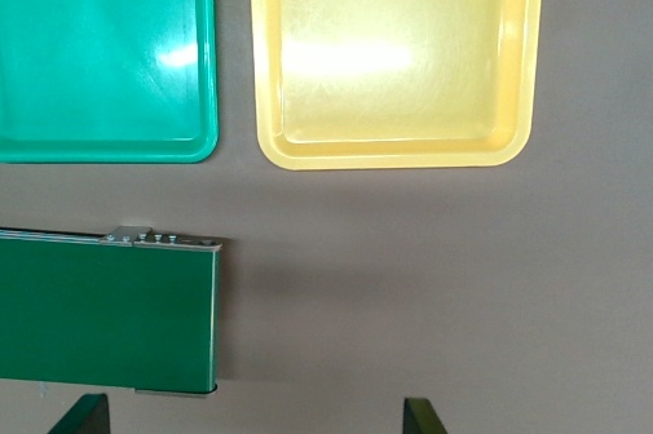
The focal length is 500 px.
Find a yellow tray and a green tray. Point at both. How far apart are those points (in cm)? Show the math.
Yellow tray: pixel (396, 22), depth ≈ 48.5 cm
Green tray: pixel (82, 13), depth ≈ 49.1 cm
Difference in the image plane ≈ 30.9 cm
Depth difference = 49.1 − 48.5 = 0.6 cm
Total distance = √(difference in the image plane² + depth difference²) = √(30.9² + 0.6²) = 30.9 cm
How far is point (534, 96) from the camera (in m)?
0.499
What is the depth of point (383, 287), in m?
0.548
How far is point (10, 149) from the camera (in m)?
0.508
